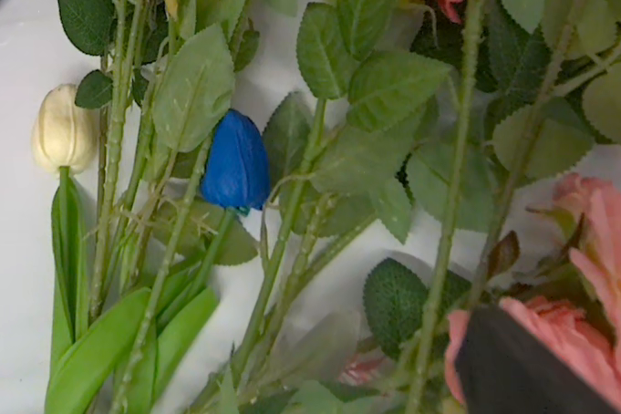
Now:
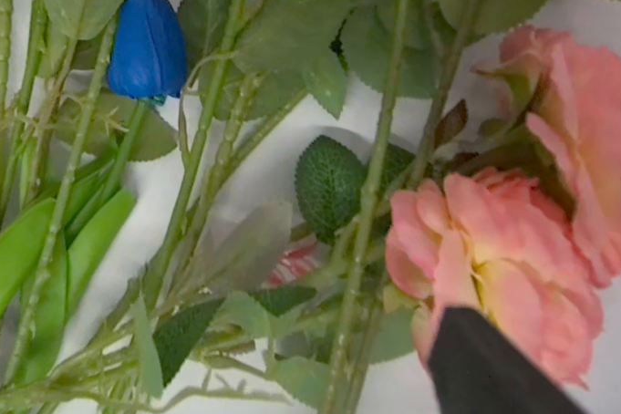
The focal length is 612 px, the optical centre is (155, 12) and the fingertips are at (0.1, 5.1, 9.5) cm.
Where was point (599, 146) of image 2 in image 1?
out of view
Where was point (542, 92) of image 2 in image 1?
[583, 230]
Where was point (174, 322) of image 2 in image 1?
[252, 408]
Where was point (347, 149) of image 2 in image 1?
[412, 272]
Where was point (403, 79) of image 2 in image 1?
[461, 212]
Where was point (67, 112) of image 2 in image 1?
[165, 214]
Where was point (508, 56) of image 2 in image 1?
[557, 199]
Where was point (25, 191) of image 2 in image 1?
[125, 279]
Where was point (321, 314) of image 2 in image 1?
out of view
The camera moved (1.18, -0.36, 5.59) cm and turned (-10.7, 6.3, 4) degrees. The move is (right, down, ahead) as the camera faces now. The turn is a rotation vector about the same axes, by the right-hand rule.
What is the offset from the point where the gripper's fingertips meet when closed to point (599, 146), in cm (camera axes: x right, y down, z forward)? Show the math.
In image 1: out of view, so can't triangulate
Estimated depth ≈ 17.8 cm
Right of the camera ≈ 13.0 cm
Down from the camera ≈ 3.7 cm
Offset = (right, down, depth) − fingertips = (13.0, 3.7, 17.8) − (0.1, 5.1, 9.5) = (12.9, -1.4, 8.3) cm
Would the fingertips close on that exact spot? no
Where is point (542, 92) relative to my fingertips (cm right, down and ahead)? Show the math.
In image 1: (583, 230)
Lens distortion: small
Without the rotation = (583, 230) rotated by (10.7, -6.3, -4) degrees = (484, 74)
Parallax in x = 484 − 542 = -58 px
Pixels from centre = 484 − 155 = 329 px
Depth = (focal length × move right − pixels from centre × move ahead) ÷ parallax = (612 × 1.18 − 329 × 5.59) ÷ (-58) = (722.16 − 1839.11) ÷ (-58) = -1116.95 ÷ (-58) = 19.3 cm
Right of the camera = (x − centre x) × depth ÷ focal length = (542 − 155) × 19.3 ÷ 612 = 12.2 cm
Down from the camera = (y − centre y) × depth ÷ focal length = (92 − 12) × 19.3 ÷ 612 = 2.5 cm
Offset = (right, down, depth) − fingertips = (12.2, 2.5, 19.3) − (0.1, 5.1, 9.5) = (12.1, -2.6, 9.8) cm
Would the fingertips close on that exact spot? no
